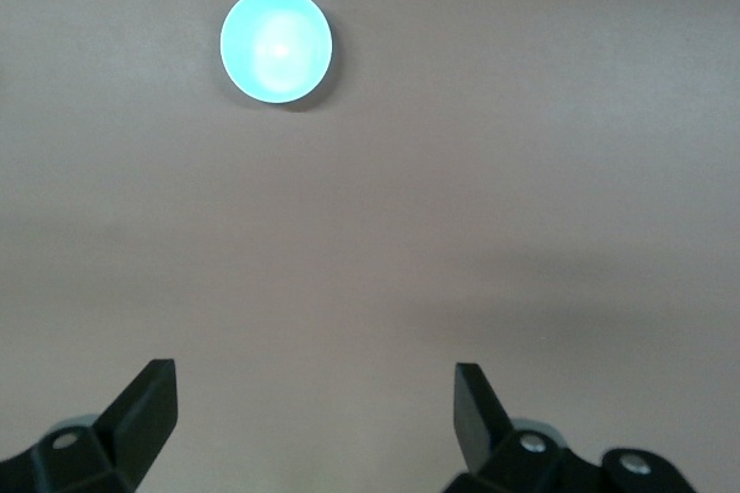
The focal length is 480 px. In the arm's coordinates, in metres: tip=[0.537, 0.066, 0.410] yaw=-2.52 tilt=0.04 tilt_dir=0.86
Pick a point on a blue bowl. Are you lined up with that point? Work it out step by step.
Blue bowl: at (278, 47)
Going straight down, the gripper lands at: (353, 207)
Error right in the picture ≈ -0.082 m
Error up in the picture ≈ 0.186 m
Picture right, in the arm's axes = (cos(yaw), sin(yaw)) = (cos(-2.52), sin(-2.52)) = (-0.813, -0.582)
Picture up, in the arm's axes = (-sin(yaw), cos(yaw)) = (0.582, -0.813)
Move = error right * picture right + error up * picture up = -0.082 * (-0.813, -0.582) + 0.186 * (0.582, -0.813) = (0.175, -0.103) m
Target = tip + move = (0.537, 0.066) + (0.175, -0.103) = (0.712, -0.037) m
Length of the move = sqrt(0.175^2 + (-0.103)^2) = 0.203 m
Lined up (within 0.02 m)? 0.203 >= 0.02, so no
